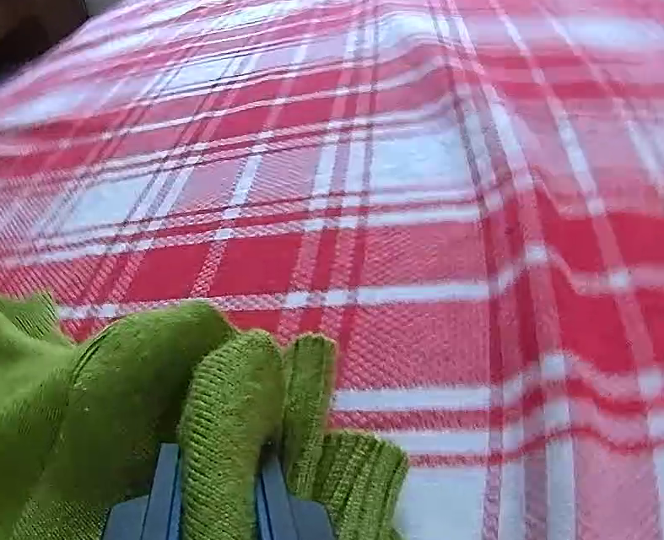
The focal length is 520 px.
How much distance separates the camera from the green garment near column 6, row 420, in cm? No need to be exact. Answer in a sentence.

Seen from the camera, the green garment near column 6, row 420 lies at a depth of 11 centimeters.

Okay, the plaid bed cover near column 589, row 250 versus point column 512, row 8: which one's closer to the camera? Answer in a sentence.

Between point column 512, row 8 and the plaid bed cover near column 589, row 250, the nearer to the camera turns out to be the plaid bed cover near column 589, row 250.

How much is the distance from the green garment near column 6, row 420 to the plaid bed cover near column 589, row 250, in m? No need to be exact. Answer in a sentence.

The green garment near column 6, row 420 and the plaid bed cover near column 589, row 250 sit about 0.17 meters from each other.

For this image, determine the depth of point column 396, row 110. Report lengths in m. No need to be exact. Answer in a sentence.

The camera sees point column 396, row 110 at a depth of 0.24 meters.

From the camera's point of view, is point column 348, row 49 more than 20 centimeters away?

yes

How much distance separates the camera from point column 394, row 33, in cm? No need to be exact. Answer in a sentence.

The depth of point column 394, row 33 is 32 centimeters.

